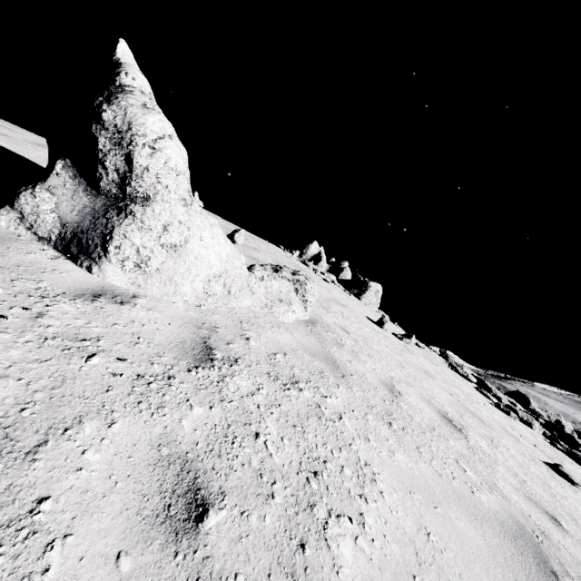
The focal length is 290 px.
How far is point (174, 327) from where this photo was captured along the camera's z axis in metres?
2.85

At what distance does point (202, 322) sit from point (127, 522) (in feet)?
7.33

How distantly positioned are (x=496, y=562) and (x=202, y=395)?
2.34 meters

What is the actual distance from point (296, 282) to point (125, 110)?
370 centimetres

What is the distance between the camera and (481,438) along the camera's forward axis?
4.71 meters

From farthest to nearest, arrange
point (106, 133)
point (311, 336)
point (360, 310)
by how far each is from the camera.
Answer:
point (360, 310) → point (311, 336) → point (106, 133)

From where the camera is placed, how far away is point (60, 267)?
2811 millimetres

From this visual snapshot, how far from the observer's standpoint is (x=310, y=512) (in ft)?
5.28

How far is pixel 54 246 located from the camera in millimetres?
3096

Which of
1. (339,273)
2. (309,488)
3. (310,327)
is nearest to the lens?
(309,488)

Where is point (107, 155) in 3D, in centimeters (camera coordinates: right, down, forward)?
(-190, -140, 302)

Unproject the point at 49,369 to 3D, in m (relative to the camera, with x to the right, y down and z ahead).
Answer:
(-1.37, 0.45, 1.65)

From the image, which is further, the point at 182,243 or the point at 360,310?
the point at 360,310

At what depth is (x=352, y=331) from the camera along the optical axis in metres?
7.36

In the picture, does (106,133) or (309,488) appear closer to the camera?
(309,488)

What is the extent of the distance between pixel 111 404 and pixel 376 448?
85.9 inches

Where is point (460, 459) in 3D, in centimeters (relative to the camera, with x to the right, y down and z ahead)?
(199, 198, 339)

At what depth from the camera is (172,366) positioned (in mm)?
2252

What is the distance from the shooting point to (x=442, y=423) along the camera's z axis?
434cm

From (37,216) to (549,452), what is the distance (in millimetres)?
11146

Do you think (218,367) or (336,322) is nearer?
(218,367)

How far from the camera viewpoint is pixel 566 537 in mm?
2938

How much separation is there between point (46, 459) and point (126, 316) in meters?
1.52
